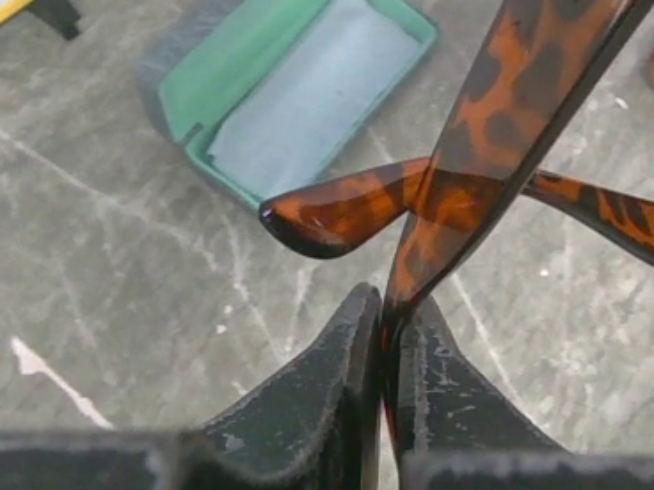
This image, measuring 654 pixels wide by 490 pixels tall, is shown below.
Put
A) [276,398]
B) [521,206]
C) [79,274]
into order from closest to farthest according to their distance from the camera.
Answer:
[276,398] → [79,274] → [521,206]

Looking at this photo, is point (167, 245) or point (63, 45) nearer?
point (167, 245)

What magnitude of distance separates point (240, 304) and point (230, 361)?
0.098 ft

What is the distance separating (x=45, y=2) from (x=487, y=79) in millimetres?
398

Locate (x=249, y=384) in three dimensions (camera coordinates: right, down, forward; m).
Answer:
(-0.038, 0.070, 0.400)

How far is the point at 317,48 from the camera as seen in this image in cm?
45.0

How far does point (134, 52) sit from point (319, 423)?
40.8 cm

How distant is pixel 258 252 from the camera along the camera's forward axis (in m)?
0.421

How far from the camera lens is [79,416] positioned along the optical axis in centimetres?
39.1

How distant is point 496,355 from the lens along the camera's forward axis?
1.350 ft

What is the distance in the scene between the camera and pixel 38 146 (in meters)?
0.432

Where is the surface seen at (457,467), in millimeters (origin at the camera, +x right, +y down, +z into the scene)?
(6, 10, 34)

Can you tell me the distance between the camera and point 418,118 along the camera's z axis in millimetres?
453

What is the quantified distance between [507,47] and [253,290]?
341 mm

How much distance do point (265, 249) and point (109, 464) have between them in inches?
15.21

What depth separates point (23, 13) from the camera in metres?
0.457

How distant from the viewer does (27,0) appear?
1.420 feet

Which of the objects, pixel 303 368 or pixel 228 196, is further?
pixel 228 196

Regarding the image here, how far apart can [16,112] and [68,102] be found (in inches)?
1.05

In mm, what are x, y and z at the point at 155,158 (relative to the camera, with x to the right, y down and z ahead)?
(-92, -48, 435)

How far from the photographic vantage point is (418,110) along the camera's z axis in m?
0.455

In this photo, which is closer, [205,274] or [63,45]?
[205,274]

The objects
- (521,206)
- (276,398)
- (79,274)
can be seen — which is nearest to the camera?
(276,398)
